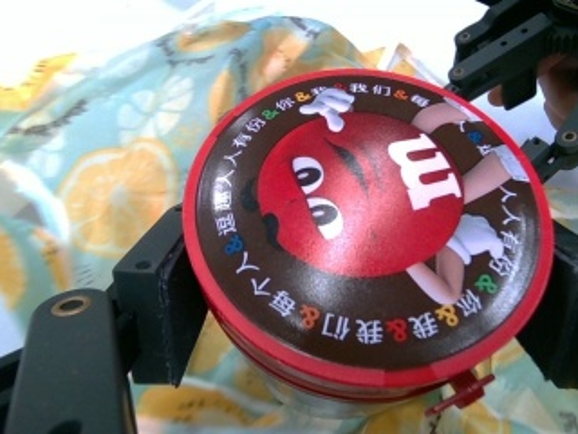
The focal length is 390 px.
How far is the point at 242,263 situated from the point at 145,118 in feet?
0.455

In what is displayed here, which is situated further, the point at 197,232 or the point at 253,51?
the point at 253,51

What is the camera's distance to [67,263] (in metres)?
0.157

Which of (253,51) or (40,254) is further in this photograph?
(253,51)

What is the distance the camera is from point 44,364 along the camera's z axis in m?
0.057

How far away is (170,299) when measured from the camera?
76 mm

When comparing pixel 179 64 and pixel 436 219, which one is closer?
pixel 436 219

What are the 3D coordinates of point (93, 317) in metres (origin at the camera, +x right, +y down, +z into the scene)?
(-0.033, 0.017, 0.067)

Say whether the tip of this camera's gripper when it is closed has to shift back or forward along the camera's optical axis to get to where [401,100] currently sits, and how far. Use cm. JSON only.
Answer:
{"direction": "back", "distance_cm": 2.8}

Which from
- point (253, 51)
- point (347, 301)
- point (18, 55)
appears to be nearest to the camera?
point (347, 301)

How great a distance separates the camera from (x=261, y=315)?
0.206ft

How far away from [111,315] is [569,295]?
0.271 feet

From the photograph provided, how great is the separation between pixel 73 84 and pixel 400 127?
0.153 meters

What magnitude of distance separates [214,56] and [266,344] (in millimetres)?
162

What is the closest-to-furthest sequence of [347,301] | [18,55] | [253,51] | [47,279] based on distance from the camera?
[347,301] < [47,279] < [253,51] < [18,55]

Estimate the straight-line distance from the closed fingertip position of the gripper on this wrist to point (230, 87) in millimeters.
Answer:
98

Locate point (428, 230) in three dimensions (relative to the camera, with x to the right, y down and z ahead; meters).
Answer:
(0.025, 0.002, 0.068)

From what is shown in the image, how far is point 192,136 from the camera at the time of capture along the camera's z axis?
0.546 feet

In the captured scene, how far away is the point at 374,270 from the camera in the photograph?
0.065 metres

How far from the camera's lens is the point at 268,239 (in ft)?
0.225

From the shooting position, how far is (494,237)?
67 mm

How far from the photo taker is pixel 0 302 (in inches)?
6.84

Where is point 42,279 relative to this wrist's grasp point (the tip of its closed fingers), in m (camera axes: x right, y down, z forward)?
(-0.105, 0.021, 0.035)

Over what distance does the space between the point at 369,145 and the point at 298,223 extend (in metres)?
0.022

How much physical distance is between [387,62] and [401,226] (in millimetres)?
278

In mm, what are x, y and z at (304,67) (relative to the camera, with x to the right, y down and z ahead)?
(8, -74, 195)

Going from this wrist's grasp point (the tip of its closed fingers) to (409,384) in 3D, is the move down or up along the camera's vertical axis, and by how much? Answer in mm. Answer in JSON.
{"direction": "down", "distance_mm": 23}
